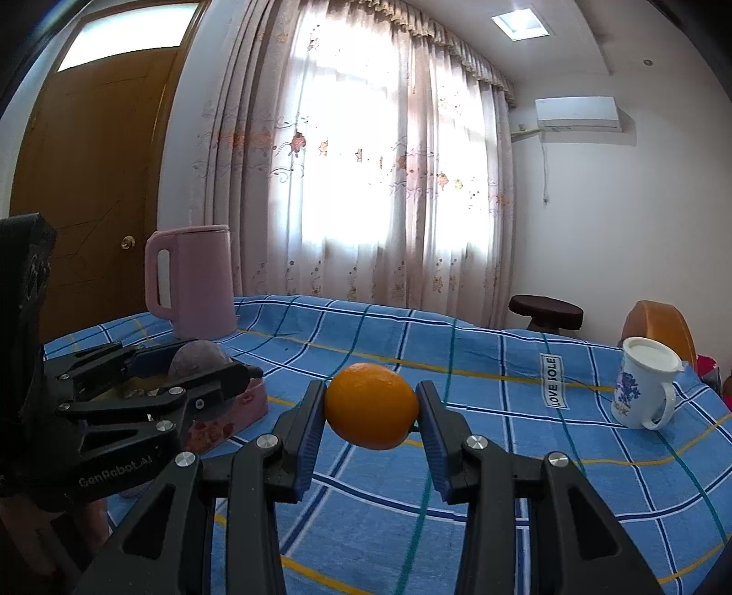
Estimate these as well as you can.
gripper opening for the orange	1.4 inches
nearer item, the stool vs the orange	the orange
